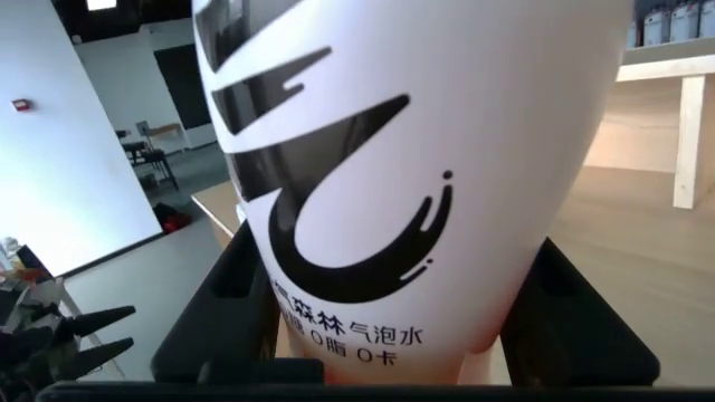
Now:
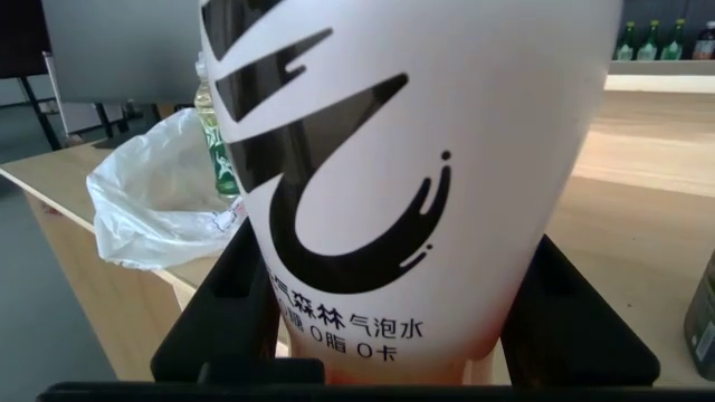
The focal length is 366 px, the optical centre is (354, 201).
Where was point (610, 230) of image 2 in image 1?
out of view
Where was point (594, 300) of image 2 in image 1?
on the gripper
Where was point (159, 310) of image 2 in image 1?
hidden
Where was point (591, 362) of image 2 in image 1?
on the gripper
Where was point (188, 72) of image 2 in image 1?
hidden
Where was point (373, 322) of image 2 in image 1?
moved
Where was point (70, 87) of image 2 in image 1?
hidden
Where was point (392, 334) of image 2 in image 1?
moved
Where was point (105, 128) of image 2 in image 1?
hidden
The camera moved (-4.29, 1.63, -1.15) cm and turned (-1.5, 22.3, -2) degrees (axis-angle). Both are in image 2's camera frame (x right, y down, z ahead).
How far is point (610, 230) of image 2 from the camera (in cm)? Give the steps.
In image 1: out of view, so can't triangulate
Depth by eye ≈ 45.0 cm
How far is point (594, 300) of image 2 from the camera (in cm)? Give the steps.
In image 1: it moves with the camera, so can't triangulate
Depth by eye ≈ 7.7 cm
